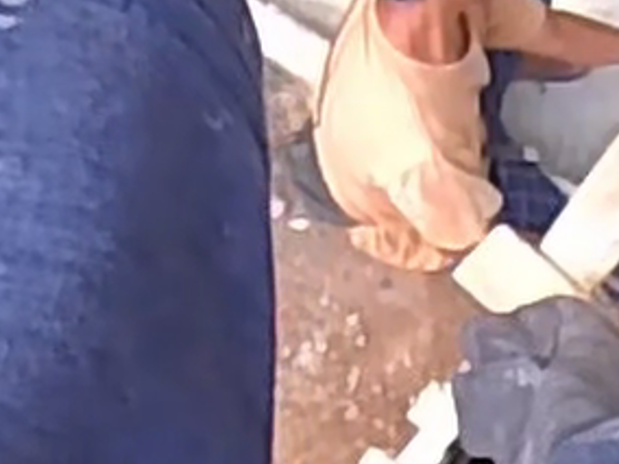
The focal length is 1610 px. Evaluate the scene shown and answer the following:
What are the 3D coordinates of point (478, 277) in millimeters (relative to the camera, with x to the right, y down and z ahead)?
(83, 23, 793)

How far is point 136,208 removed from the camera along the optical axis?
0.454ft

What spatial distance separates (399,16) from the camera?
2183 millimetres

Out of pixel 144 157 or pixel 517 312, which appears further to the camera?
pixel 517 312

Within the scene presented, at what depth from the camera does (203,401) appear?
14.7 centimetres

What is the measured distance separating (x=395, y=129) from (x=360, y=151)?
0.094 m

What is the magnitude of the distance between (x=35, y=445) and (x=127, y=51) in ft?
0.129

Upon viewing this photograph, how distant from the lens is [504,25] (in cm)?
232.7

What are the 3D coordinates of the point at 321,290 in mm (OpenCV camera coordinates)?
(22, 104, 2853)

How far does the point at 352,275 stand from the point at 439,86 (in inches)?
27.41

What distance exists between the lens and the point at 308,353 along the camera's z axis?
2838mm

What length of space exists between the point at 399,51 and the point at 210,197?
2.065 meters

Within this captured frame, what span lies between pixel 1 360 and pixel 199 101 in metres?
0.040

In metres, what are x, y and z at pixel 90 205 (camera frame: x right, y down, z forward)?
(-0.018, -0.002, 0.135)

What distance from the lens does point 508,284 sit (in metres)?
0.773

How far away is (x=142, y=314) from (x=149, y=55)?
0.083 feet

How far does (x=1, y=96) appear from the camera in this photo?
13.7 centimetres

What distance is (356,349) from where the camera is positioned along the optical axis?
2.903 m

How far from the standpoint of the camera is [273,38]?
2670mm
